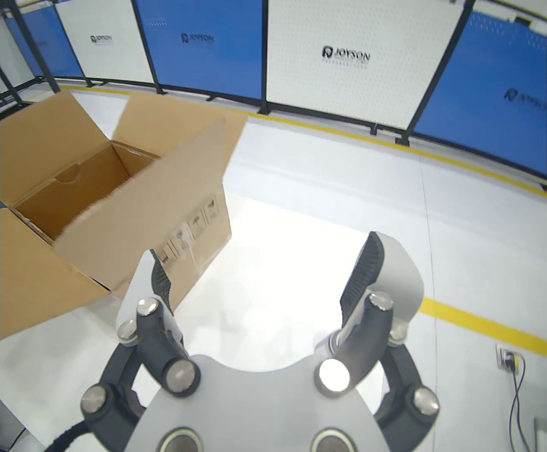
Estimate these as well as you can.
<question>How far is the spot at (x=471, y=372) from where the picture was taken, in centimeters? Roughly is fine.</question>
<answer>84 cm</answer>
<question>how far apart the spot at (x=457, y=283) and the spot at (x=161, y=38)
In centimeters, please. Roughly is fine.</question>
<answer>336 cm</answer>
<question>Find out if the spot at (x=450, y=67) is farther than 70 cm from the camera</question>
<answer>Yes</answer>
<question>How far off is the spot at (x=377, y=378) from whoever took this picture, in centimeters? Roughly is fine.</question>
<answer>32 cm</answer>
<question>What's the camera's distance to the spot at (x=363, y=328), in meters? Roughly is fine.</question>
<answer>0.07 m</answer>
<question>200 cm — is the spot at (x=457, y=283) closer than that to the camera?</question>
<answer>Yes</answer>
